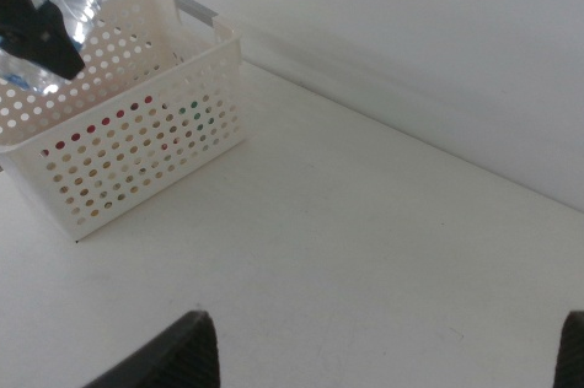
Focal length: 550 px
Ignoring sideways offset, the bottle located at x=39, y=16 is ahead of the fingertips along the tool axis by 36.0 centimetres.
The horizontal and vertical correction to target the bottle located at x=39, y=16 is 25.8 centimetres left and 6.2 centimetres up.
